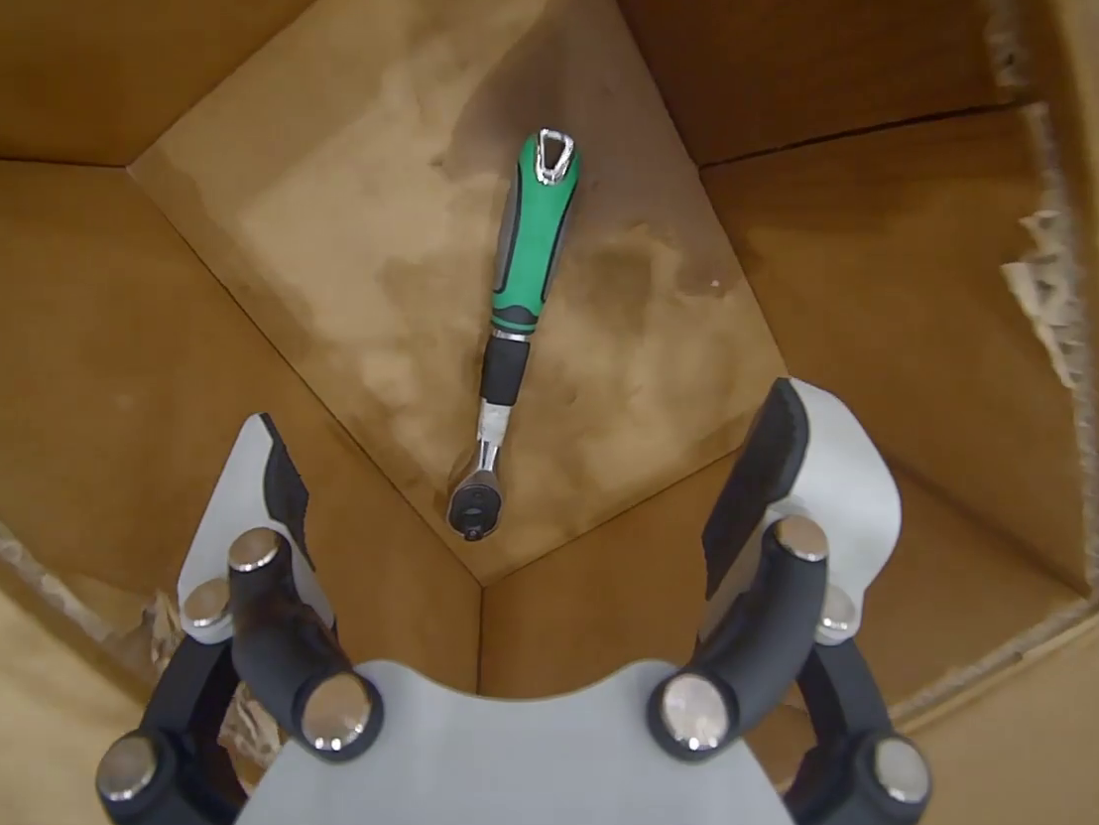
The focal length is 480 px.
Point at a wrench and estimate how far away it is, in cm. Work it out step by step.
Location: (514, 308)
Opposite edges: (462, 535), (556, 130)
Apparent size = sqrt((556 - 462)**2 + (535 - 130)**2) = 416 px
True size ~ 20.1 cm
Distance from the camera = focal length * true size / apparent size = 480 * 20.1 / 416 = 23.2 cm
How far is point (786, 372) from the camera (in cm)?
25.4
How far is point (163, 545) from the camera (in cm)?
13.5
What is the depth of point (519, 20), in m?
0.197
